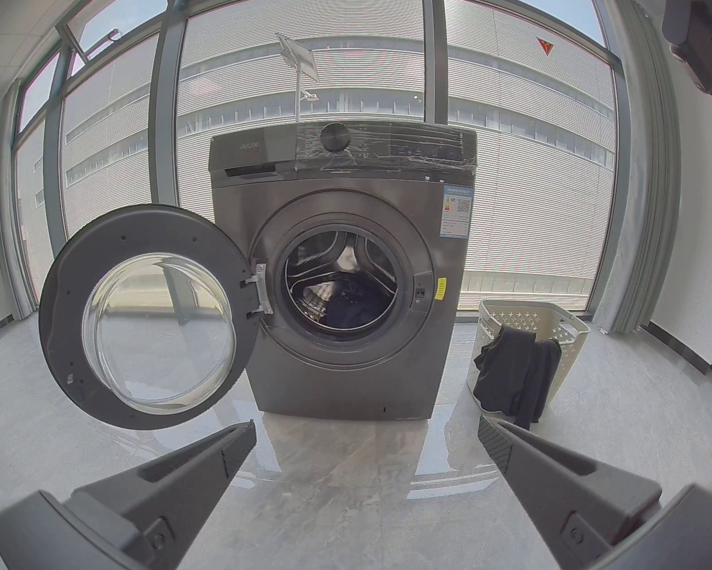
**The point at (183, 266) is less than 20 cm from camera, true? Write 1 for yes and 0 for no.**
0

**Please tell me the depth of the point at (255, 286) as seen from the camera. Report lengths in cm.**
About 52.5 cm from the camera.

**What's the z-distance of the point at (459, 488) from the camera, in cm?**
The point at (459, 488) sits about 46.7 cm away.

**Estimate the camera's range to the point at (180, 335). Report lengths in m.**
Somewhere near 0.379 m.

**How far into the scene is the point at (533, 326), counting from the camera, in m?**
Close to 0.825 m.

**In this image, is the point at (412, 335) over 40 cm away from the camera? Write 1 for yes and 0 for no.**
1

